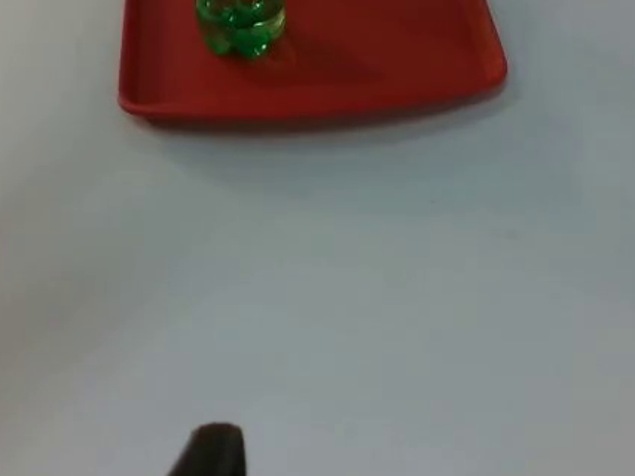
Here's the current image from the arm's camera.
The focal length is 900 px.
<question>I need to know which is nearer the camera, the point at (6, 444) or the tray seen at (406, 18).</question>
<answer>the point at (6, 444)</answer>
<question>closest to cam between the point at (415, 137) and the point at (324, 381)?</question>
<answer>the point at (324, 381)</answer>
<question>Where along the depth axis is the point at (211, 313), counting from the camera, in cm?</question>
<answer>48.4cm</answer>
